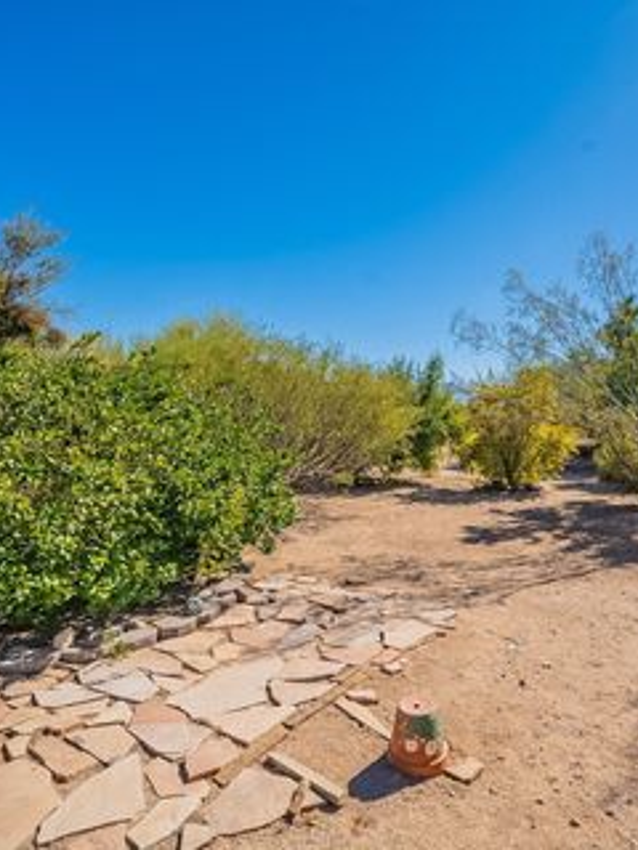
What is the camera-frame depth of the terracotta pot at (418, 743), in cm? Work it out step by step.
Edge pixels: (417, 698), (417, 778)
True span parallel to the image plane ≈ 37.8 cm
Apparent span = 778 - 698 = 80 px
Focal length ≈ 560 px
Distance = focal length * true span / apparent span = 560 * 37.8 / 80 = 264.6 cm
